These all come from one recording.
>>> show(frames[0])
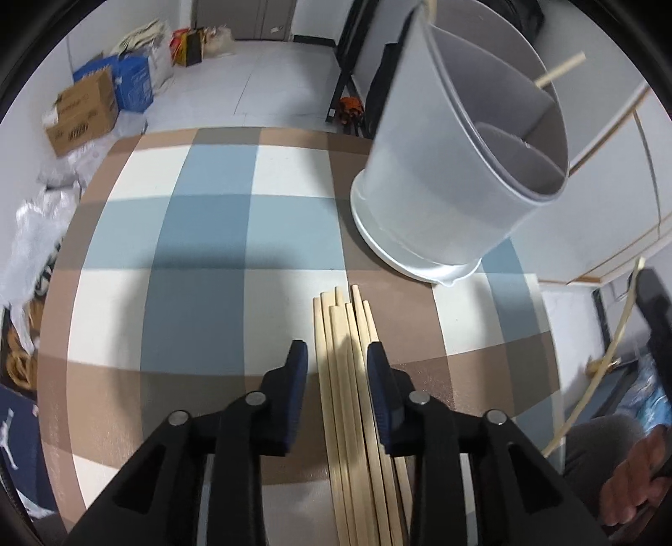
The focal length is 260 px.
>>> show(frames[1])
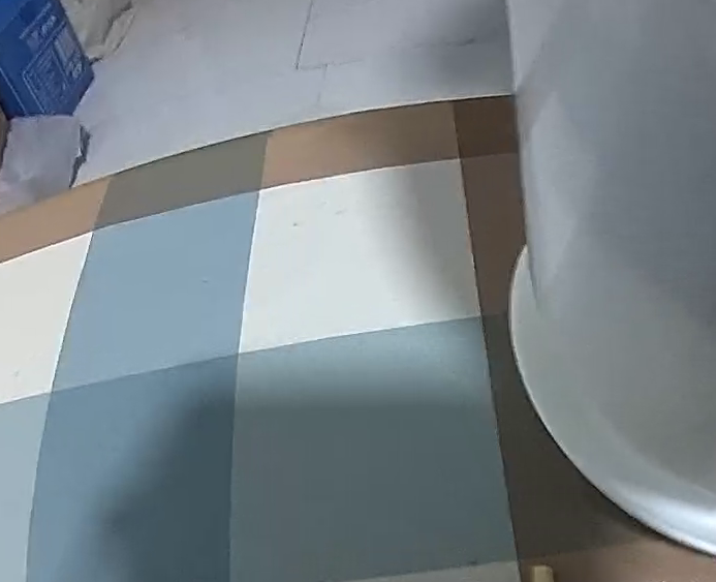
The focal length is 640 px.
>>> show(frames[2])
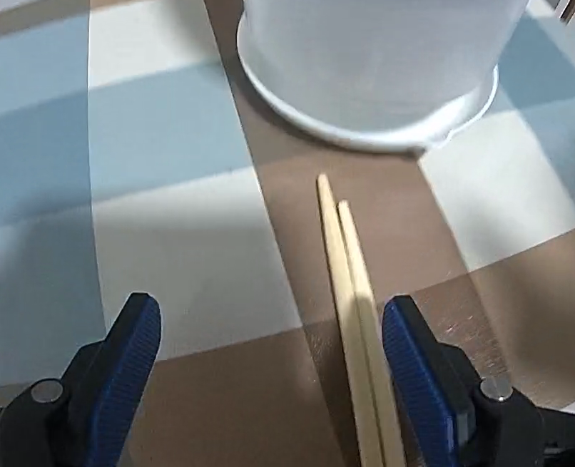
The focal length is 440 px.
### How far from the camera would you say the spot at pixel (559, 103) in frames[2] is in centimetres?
18.8 cm

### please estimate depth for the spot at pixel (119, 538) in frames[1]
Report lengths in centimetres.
14.3 cm

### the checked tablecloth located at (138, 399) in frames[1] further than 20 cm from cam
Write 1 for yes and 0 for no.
0

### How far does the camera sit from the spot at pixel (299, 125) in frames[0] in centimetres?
86.3 cm

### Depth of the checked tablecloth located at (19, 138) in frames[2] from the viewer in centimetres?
16.6 cm

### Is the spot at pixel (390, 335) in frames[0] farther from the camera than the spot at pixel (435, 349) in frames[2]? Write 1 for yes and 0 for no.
1

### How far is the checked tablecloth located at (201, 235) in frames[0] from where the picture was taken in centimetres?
15.2 cm

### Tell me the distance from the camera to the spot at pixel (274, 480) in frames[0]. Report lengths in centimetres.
10.6 cm

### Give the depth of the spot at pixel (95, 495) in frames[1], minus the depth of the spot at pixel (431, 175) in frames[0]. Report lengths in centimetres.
4.8 cm

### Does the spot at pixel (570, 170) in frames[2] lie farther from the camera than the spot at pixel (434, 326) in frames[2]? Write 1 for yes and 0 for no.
1

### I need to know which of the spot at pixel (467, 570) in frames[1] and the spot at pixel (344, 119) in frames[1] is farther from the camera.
the spot at pixel (344, 119) in frames[1]

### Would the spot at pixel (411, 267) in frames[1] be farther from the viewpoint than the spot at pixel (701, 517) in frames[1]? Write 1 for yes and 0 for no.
1

